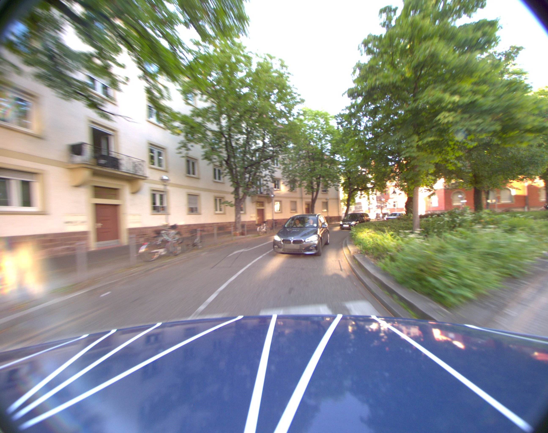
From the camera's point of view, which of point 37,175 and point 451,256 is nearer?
point 451,256

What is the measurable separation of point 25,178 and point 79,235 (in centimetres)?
275

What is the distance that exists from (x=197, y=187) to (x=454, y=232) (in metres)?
16.3

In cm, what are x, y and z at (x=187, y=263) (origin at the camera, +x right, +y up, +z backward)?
(-347, -178, -757)

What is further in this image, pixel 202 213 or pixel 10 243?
pixel 202 213

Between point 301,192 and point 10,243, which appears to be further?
point 301,192

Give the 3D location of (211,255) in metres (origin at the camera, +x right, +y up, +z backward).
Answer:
(-2.95, -1.71, -8.92)

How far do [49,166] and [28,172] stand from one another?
0.76 meters

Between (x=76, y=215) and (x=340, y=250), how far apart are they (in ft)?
39.8

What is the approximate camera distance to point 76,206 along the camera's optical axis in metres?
8.76

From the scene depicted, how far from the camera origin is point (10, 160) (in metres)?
6.88

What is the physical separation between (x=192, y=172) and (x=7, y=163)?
11.2m

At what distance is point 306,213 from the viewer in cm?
3027

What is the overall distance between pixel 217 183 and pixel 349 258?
48.3 feet

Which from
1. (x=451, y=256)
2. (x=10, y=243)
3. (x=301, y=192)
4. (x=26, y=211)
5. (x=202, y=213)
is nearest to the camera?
(x=451, y=256)

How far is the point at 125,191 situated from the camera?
36.1 ft

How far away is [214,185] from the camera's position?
17883 millimetres

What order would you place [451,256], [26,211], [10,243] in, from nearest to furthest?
[451,256] < [10,243] < [26,211]

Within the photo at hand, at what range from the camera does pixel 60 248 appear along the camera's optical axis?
8.13 metres

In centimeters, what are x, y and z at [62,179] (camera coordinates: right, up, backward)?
(-919, 167, -830)

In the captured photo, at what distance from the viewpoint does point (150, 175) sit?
12.4 m

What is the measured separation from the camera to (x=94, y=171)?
8.70 metres

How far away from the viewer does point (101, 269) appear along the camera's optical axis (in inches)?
253
